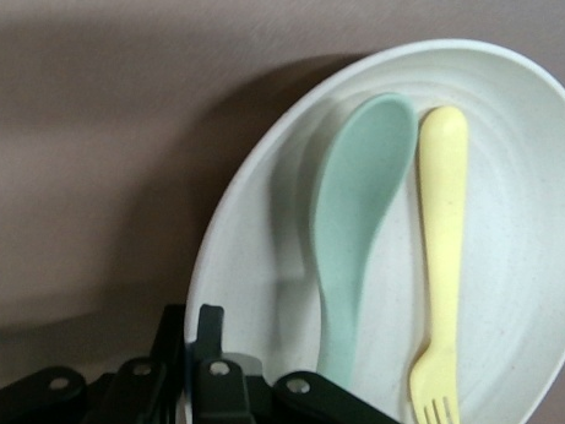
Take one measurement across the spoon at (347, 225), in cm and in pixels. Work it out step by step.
True size ≈ 8.5 cm
Edge pixels: (321, 322), (385, 93)
Size in pixels = √((385 - 321)² + (322 - 93)²) = 238 px
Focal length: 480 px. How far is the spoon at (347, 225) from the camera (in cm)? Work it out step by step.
Distance = focal length × true size / size in pixels = 480 × 8.5 / 238 = 17.1 cm
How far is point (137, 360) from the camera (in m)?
0.124
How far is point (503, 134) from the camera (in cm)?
19.0
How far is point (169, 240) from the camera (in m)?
0.157
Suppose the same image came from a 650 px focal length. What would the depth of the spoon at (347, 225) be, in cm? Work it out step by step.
Distance = focal length × true size / size in pixels = 650 × 8.5 / 238 = 23.2 cm
